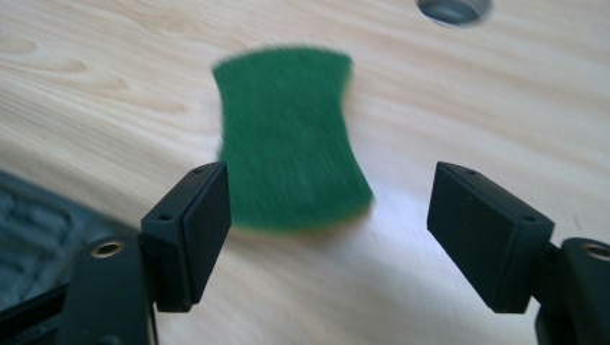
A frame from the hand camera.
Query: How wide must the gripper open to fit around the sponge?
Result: About 0.059 metres
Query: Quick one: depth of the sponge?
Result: About 0.135 metres
